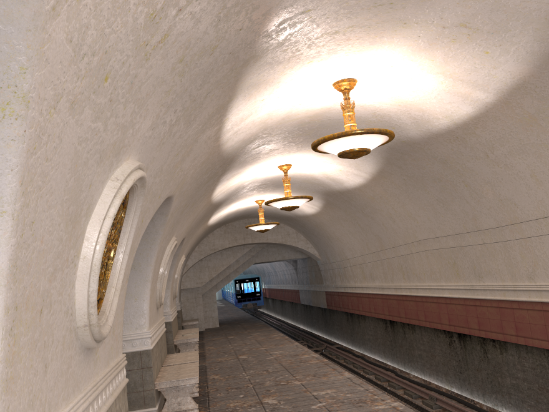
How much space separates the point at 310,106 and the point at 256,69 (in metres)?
2.53

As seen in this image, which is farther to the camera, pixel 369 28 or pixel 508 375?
pixel 508 375

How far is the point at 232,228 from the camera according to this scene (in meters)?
20.7

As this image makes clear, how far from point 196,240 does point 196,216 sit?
6.10m

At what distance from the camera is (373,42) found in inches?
220

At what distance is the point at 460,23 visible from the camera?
17.1 ft

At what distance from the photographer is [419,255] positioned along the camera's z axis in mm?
11960

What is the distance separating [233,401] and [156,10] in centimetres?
695

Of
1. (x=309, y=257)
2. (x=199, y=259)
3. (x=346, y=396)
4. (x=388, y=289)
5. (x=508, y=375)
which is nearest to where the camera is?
(x=346, y=396)

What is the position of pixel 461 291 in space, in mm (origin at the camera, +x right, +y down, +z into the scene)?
(3516, 1608, 10323)

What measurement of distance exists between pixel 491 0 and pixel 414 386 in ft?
28.8

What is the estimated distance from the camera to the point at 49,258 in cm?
244

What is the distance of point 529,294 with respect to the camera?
8.21 m

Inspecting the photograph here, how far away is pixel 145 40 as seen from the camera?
103 inches

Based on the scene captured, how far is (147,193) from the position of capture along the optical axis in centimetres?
480

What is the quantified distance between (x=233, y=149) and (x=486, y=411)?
6314 mm

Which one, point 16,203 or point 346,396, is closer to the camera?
point 16,203

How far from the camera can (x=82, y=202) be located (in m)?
2.80

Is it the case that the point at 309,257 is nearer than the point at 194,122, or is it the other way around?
the point at 194,122

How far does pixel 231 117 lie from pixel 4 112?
4436mm

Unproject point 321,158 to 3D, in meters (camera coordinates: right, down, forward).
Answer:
(0.93, -0.94, 10.86)

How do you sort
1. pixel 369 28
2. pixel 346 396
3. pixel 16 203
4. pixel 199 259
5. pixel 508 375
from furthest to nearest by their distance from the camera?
pixel 199 259 → pixel 508 375 → pixel 346 396 → pixel 369 28 → pixel 16 203

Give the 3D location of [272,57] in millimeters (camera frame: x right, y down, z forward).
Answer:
(-14, -1353, 5040)
